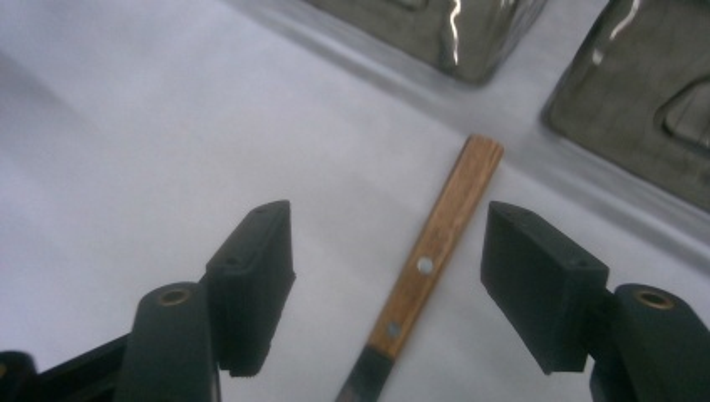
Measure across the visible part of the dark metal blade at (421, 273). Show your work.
True span ≈ 1.4 cm
Endpoints: (403, 265), (436, 281)
Apparent span = √((436 - 403)² + (281 - 265)²) = 37 px
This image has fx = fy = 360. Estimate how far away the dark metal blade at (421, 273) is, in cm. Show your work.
Distance from the camera = focal length × true span / apparent span = 360 × 1.4 / 37 = 13.6 cm
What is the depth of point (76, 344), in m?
0.156
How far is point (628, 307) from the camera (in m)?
0.063
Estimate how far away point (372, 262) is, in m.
0.155
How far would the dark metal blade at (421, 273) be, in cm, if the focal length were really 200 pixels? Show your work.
Distance from the camera = focal length × true span / apparent span = 200 × 1.4 / 37 = 7.6 cm
